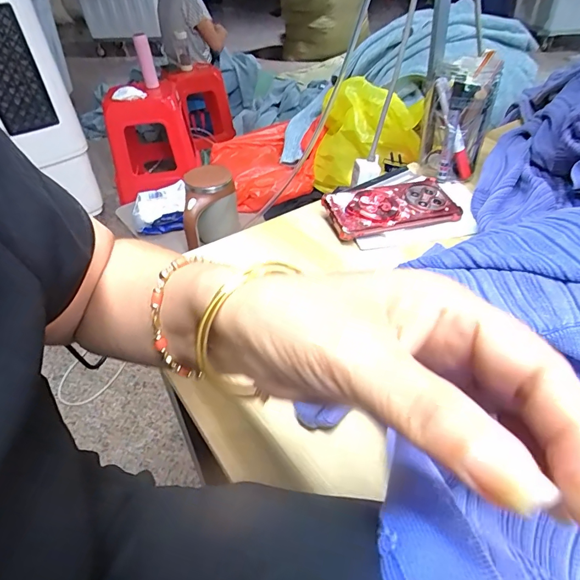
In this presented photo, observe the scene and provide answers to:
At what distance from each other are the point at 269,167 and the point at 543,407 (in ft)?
2.751

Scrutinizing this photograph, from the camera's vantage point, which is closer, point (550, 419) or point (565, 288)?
point (550, 419)

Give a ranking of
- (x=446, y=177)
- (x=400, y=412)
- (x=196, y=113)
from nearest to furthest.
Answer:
(x=400, y=412), (x=446, y=177), (x=196, y=113)

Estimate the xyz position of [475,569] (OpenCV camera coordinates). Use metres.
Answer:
(0.053, 0.080, 0.115)

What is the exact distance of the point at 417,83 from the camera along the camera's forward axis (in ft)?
2.775

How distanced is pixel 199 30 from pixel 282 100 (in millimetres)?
708

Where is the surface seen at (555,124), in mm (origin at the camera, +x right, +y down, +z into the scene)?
(362, -225, 546)

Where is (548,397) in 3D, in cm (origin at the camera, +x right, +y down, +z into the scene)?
(7.5, 3.1, 11.5)

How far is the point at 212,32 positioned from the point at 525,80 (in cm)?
180.1

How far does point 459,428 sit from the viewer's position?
4.19 inches

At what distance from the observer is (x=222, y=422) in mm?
314

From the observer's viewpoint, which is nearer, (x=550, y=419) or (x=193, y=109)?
(x=550, y=419)

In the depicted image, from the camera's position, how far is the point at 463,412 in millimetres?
108

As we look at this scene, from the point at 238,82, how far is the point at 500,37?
181.1 cm

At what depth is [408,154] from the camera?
2.386ft

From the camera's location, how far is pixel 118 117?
166.9 centimetres

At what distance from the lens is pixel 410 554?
0.122 meters

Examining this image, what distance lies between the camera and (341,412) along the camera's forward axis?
0.972 ft

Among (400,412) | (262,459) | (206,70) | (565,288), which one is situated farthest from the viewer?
(206,70)

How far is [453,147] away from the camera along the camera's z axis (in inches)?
21.42

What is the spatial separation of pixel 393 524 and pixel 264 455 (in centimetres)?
18.0

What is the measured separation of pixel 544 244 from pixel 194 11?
2405 mm
